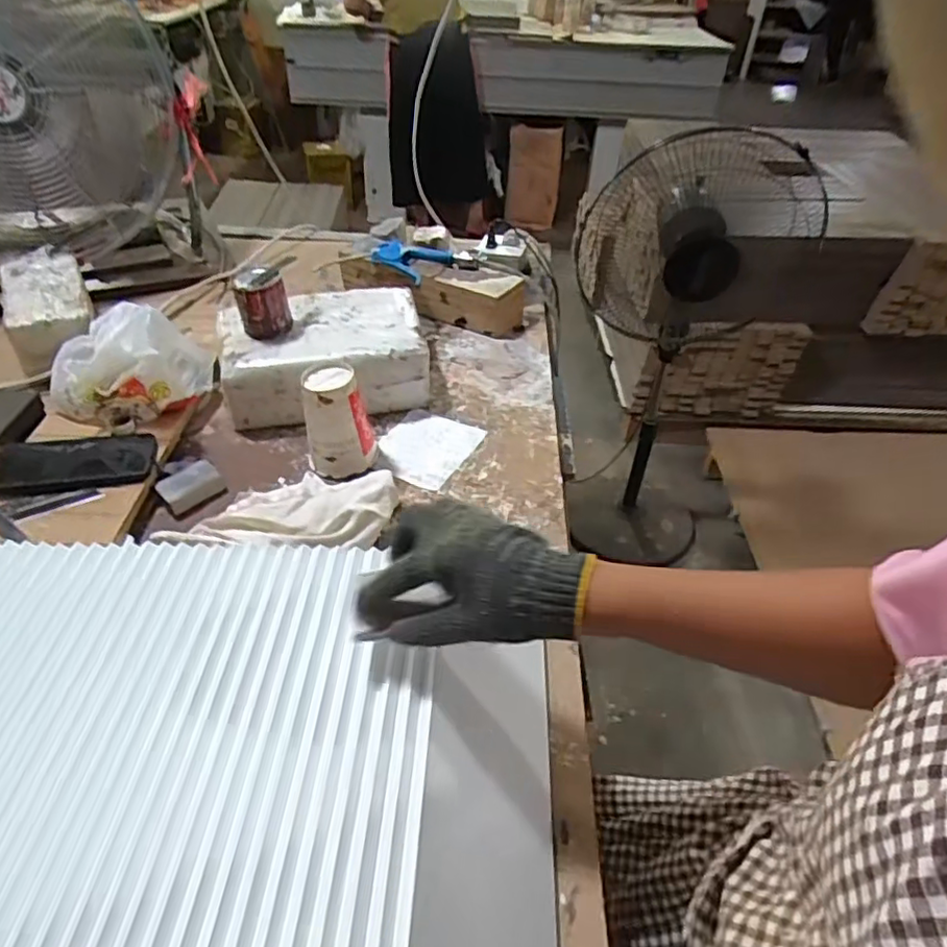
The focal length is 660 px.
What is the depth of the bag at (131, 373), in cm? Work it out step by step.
Edge pixels: (51, 368), (213, 367)
Actual span ~ 21.3 cm
Span in pixels = sqrt((213 - 51)**2 + (368 - 367)**2) = 162 px
Distance from the camera = focal length * actual span / span in pixels = 660 * 21.3 / 162 = 86.8 cm
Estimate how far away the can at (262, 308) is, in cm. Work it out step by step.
Edge pixels: (253, 268), (271, 340)
Actual span ~ 9.8 cm
Span in pixels = sqrt((271 - 253)**2 + (340 - 268)**2) = 74 px
Distance from the camera = focal length * actual span / span in pixels = 660 * 9.8 / 74 = 87.4 cm
